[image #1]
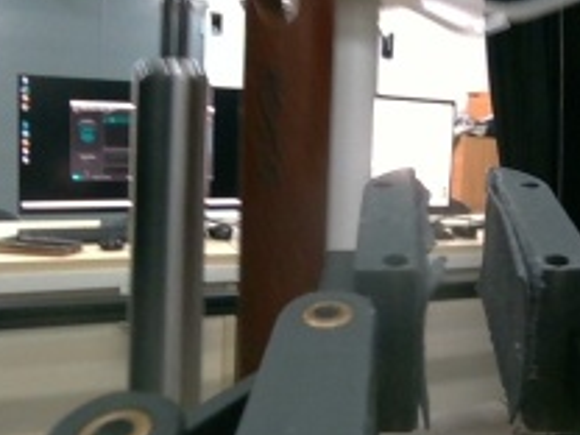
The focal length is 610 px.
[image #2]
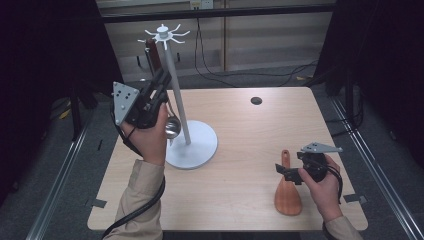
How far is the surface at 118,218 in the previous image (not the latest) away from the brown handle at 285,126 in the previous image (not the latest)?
Around 1.63m
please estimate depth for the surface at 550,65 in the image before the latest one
Around 1.68m
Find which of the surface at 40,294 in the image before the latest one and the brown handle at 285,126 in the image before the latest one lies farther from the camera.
The surface at 40,294 in the image before the latest one
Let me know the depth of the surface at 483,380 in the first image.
Around 1.71m
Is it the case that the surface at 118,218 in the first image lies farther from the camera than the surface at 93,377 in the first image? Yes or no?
Yes
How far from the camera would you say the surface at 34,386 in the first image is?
Around 1.36m
